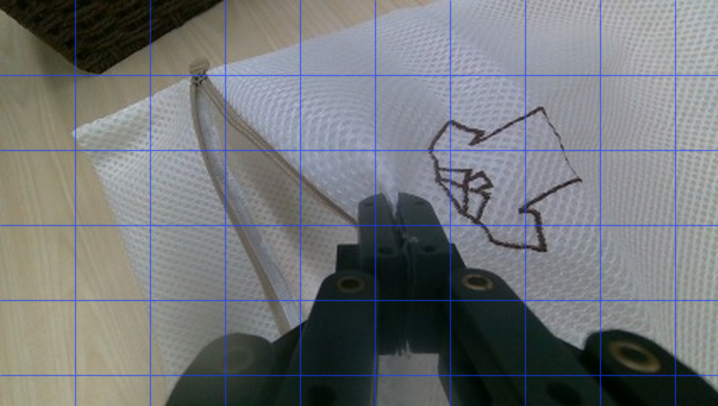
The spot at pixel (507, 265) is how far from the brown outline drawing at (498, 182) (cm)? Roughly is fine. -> 4
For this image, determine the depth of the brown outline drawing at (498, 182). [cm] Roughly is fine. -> 17
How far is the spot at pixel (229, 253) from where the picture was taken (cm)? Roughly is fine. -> 17
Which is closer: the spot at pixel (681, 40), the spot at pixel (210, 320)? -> spot at pixel (210, 320)
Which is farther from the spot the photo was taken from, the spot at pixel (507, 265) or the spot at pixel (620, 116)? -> spot at pixel (620, 116)
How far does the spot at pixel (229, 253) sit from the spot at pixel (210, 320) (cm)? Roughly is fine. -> 3
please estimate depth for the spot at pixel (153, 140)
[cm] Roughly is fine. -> 18
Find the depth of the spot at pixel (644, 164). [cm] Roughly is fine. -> 19
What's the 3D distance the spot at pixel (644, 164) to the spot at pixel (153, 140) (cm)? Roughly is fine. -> 25
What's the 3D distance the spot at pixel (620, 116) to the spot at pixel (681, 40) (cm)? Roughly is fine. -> 6
